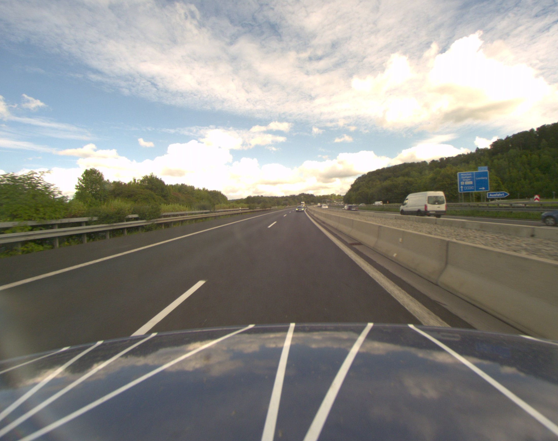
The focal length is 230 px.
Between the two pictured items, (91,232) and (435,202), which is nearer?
(91,232)

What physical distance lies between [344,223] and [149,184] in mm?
57950

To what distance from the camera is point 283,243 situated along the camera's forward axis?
33.6 ft

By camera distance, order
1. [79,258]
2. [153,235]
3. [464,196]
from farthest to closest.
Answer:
[464,196] > [153,235] > [79,258]

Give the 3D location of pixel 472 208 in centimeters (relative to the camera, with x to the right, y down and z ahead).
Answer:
(2189, -130, 2450)

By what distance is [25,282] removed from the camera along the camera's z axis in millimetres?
5863

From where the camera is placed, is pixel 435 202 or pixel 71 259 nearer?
pixel 71 259

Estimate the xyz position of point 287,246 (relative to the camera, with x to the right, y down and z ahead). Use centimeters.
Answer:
(38, 105, 934)

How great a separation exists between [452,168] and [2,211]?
84.7 meters

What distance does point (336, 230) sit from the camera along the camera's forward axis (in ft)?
47.3

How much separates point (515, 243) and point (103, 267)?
421 inches

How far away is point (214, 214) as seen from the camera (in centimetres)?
2861

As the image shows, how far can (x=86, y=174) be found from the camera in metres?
51.4

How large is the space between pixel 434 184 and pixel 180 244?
3175 inches

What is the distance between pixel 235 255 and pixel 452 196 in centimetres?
1871

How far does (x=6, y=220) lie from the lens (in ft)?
30.2

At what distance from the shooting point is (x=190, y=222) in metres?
24.1

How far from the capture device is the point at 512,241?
5.23m

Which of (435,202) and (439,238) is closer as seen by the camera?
(439,238)

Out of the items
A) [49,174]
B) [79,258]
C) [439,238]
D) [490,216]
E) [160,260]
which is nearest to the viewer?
[439,238]

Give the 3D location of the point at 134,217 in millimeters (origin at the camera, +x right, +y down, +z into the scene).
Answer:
(-9084, -228, 15227)

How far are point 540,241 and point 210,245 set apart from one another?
10176 millimetres

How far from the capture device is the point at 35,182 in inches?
395
